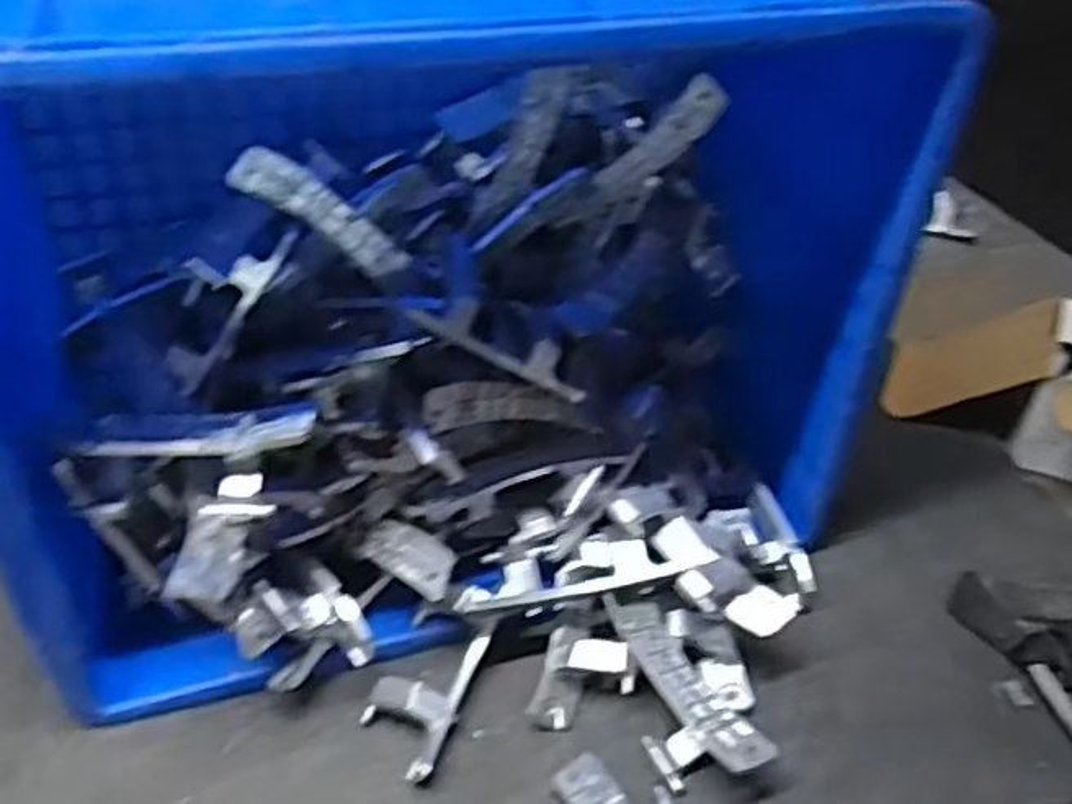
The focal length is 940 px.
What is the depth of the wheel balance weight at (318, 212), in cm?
63.1
